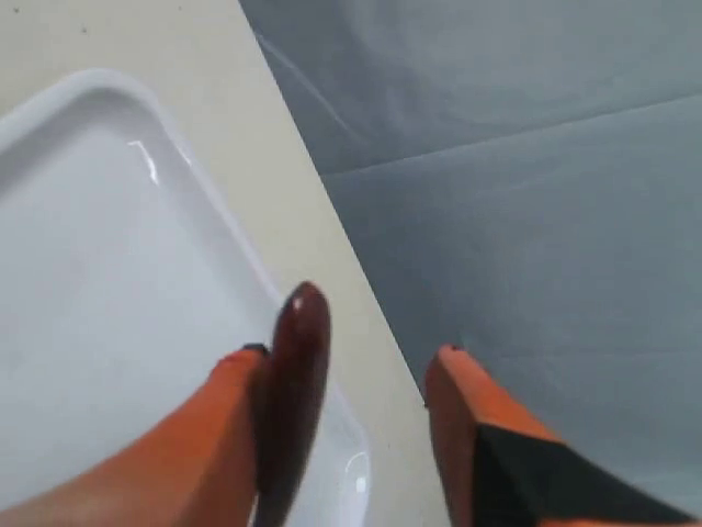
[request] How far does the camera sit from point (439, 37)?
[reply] ~376 millimeters.
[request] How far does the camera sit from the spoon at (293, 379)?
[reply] ~106 millimeters.
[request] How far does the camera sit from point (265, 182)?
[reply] ~270 millimeters.
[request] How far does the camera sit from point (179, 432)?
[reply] ~80 millimeters.
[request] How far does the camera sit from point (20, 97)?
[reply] ~155 millimeters.
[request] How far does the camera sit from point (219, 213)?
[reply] ~217 millimeters.
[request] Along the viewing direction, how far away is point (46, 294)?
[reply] ~153 millimeters.
